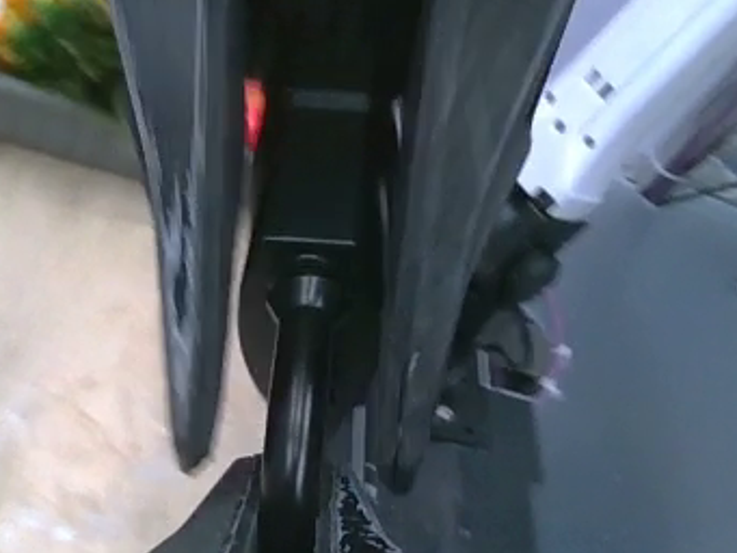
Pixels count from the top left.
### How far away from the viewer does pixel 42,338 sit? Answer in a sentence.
It's 46.6 centimetres away.

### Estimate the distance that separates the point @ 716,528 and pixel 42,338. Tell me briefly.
Somewhere around 47.0 centimetres.

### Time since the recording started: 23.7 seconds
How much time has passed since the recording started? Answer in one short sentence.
23.7 seconds have passed since the recording started.

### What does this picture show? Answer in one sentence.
It shows a close, slightly blurry view of a black gripper over a pale tan surface and a blue-grey surface, with a white piece of equipment at the upper right.

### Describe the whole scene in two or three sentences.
Two long black gripper fingers reach down from the top of the view, with a black rod and dark parts between them. On the left is a pale tan surface with some blurry green and orange plants above it. On the right is a smooth blue-grey surface with a white piece of equipment and some dark parts and wires.

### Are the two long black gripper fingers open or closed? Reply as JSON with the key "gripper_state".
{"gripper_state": "open"}

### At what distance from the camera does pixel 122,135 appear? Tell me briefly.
Somewhere near 52.4 centimetres.

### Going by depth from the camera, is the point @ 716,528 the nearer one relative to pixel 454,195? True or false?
False

